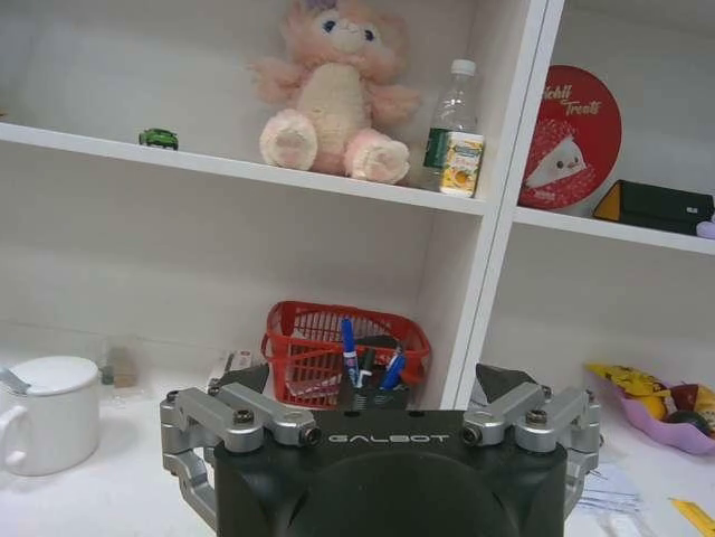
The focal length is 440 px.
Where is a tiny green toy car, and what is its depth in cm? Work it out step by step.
Position in the image: (158, 137)
Edge pixels: (139, 135), (177, 141)
Apparent span = √((177 - 139)² + (141 - 135)²) = 38 px
Actual span ≈ 5.4 cm
Depth = focal length × actual span / apparent span = 440 × 5.4 / 38 = 62.5 cm
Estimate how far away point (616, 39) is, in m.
0.724
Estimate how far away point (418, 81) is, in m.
0.721
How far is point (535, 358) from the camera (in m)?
0.857
